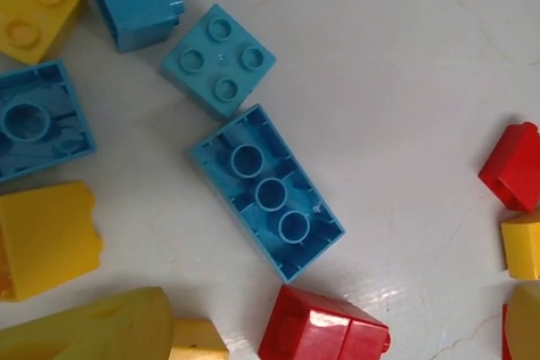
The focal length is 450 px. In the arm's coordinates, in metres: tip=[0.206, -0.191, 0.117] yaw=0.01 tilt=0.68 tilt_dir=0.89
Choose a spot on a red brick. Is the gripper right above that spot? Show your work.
Red brick: at (325, 342)
Going straight down, the gripper lands at: (224, 241)
Gap right in the picture ≈ 0.031 m
Gap up in the picture ≈ -0.036 m
Picture right, in the arm's axes = (cos(yaw), sin(yaw)) = (cos(0.01), sin(0.01)) = (1.000, 0.010)
Picture up, in the arm's axes = (-sin(yaw), cos(yaw)) = (-0.010, 1.000)
Move = gap right × picture right + gap up × picture up = 0.031 × (1.000, 0.010) + (-0.036) × (-0.010, 1.000) = (0.031, -0.036) m
New position = tip + move = (0.206, -0.191) + (0.031, -0.036) = (0.237, -0.227) m
Distance to move = √(0.031² + (-0.036)²) = 0.048 m
Lined up (within 0.02 m)? 0.048 ≥ 0.02, so no
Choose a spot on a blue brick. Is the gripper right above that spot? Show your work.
Blue brick: at (268, 193)
Going straight down, the gripper lands at: (224, 241)
Gap right in the picture ≈ 0.014 m
Gap up in the picture ≈ 0.020 m
Picture right, in the arm's axes = (cos(yaw), sin(yaw)) = (cos(0.01), sin(0.01)) = (1.000, 0.010)
Picture up, in the arm's axes = (-sin(yaw), cos(yaw)) = (-0.010, 1.000)
Move = gap right × picture right + gap up × picture up = 0.014 × (1.000, 0.010) + 0.020 × (-0.010, 1.000) = (0.014, 0.020) m
New position = tip + move = (0.206, -0.191) + (0.014, 0.020) = (0.220, -0.171) m
Distance to move = √(0.014² + 0.020²) = 0.024 m
Lined up (within 0.02 m)? 0.024 ≥ 0.02, so no
